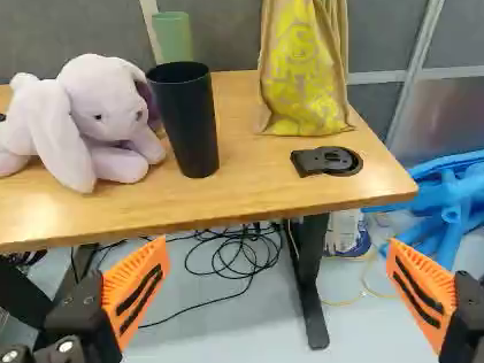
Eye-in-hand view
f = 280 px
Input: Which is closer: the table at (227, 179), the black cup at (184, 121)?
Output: Going with the black cup.
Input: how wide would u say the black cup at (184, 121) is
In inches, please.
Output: My estimate is 2.9 inches.
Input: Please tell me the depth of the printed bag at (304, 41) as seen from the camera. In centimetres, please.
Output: 42.6 centimetres, roughly.
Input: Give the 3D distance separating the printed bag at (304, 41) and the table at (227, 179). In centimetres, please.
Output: My estimate is 25.1 centimetres.
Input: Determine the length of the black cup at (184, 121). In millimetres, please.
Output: It comes to about 178 millimetres.
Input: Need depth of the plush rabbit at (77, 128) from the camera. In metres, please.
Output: 0.385 metres, roughly.
